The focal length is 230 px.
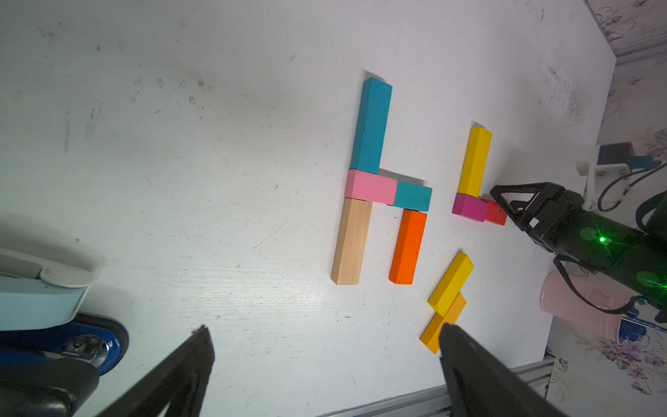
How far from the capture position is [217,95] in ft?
0.62

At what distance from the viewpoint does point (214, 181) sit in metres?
0.20

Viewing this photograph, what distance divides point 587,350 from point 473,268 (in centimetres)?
50.6

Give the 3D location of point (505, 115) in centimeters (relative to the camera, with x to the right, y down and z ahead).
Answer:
(27.9, -13.6, 37.1)

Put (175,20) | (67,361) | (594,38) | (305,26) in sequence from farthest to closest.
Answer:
(594,38), (305,26), (175,20), (67,361)

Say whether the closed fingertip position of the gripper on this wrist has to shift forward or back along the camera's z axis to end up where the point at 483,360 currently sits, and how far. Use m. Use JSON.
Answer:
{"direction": "back", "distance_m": 0.021}

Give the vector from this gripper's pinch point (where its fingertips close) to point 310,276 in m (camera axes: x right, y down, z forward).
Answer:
(-0.022, 0.021, 0.156)

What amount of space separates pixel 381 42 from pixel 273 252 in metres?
0.24

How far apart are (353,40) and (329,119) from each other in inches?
3.12

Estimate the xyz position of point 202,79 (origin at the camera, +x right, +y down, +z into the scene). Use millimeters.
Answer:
(-102, -94, 185)

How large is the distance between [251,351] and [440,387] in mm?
340

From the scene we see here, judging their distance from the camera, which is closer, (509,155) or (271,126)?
(271,126)

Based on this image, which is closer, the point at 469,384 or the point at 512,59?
the point at 469,384

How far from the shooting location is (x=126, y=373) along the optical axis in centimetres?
18.9

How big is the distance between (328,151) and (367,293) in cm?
17.0

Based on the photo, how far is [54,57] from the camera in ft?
0.49

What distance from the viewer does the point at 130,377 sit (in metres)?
0.19

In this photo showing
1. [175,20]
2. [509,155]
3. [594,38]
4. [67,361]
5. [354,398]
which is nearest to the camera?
[67,361]

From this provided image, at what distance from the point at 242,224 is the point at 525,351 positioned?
0.67 m

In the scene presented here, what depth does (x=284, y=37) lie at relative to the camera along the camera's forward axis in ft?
0.68

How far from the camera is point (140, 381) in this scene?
6.8 centimetres

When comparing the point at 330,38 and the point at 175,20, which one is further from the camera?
the point at 330,38

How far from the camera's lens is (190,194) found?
7.56 inches

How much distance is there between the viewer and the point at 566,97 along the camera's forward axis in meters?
0.46

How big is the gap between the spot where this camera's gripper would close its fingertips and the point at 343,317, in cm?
19.8

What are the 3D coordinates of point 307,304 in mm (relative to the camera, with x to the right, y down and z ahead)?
(-25, 100, 254)

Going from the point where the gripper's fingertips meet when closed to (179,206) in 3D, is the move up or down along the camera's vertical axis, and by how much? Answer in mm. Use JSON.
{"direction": "up", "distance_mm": 50}
